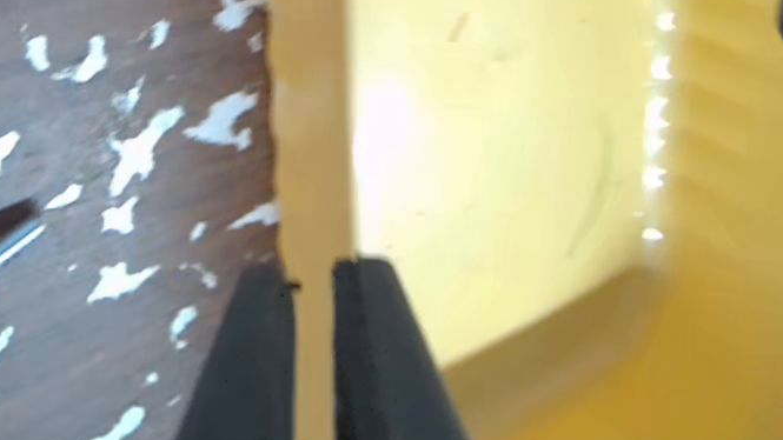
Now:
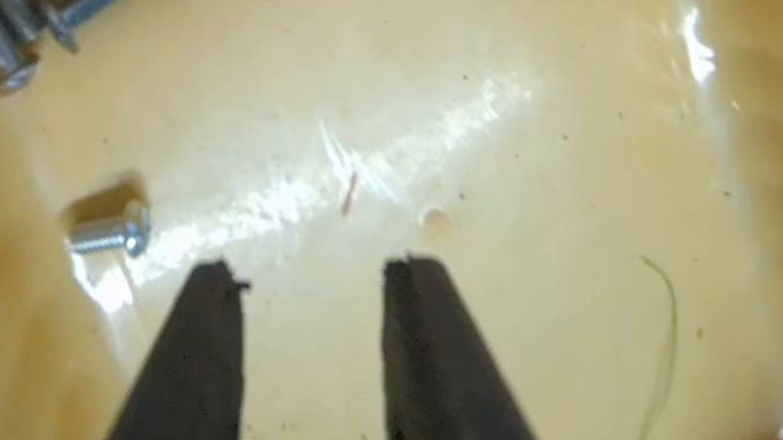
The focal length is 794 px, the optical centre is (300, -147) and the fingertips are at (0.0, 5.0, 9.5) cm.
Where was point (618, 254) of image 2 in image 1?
[585, 115]
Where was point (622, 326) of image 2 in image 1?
[574, 169]
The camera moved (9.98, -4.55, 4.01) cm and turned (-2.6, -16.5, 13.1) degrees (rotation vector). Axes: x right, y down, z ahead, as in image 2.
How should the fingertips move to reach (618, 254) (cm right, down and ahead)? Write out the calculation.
Same point in image 1: (585, 115)
Lens distortion: small
With the camera's turn undone = (585, 115) rotated by (2.6, 16.5, -13.1) degrees = (935, 7)
Disparity in x = 935 − 618 = 317 px
Pixels from centre = 935 − 300 = 635 px
Depth = (focal length × move right − pixels from centre × move ahead) / disparity = (794 × 9.98 − 635 × 4.01) / 317 = (7924.12 − 2546.35) / 317 = 5377.77 / 317 = 17.0 cm
Right of the camera ≈ 6.8 cm
Down from the camera ≈ 8.0 cm
Offset = (right, down, depth) − fingertips = (6.8, 8.0, 17.0) − (0.0, 5.0, 9.5) = (6.8, 3.0, 7.5) cm
Would the fingertips close on that exact spot? no
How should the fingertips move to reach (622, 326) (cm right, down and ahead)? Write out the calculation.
Same point in image 1: (574, 169)
Lens distortion: small
With the camera's turn undone = (574, 169) rotated by (2.6, 16.5, -13.1) degrees = (934, 69)
Disparity in x = 934 − 622 = 312 px
Pixels from centre = 934 − 300 = 634 px
Depth = (focal length × move right − pixels from centre × move ahead) / disparity = (794 × 9.98 − 634 × 4.01) / 312 = (7924.12 − 2542.34) / 312 = 5381.78 / 312 = 17.2 cm
Right of the camera ≈ 7.0 cm
Down from the camera ≈ 9.6 cm
Offset = (right, down, depth) − fingertips = (7.0, 9.6, 17.2) − (0.0, 5.0, 9.5) = (7.0, 4.6, 7.7) cm
Would the fingertips close on that exact spot? no
